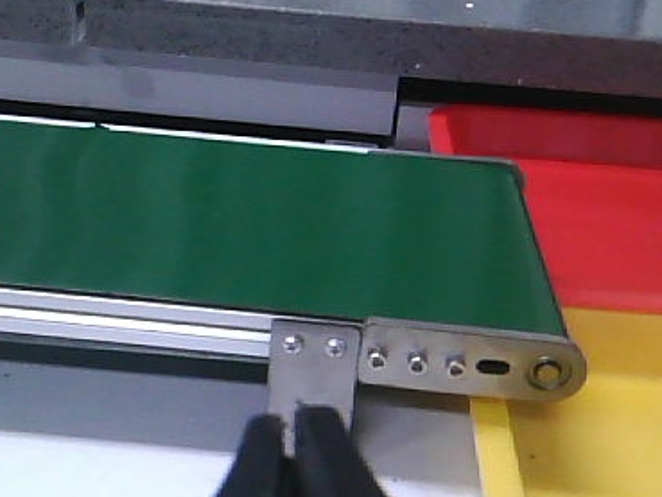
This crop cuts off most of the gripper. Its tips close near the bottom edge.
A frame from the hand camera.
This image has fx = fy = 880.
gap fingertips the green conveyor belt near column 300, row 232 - 0.262 m
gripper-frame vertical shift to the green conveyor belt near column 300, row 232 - down by 0.058 m
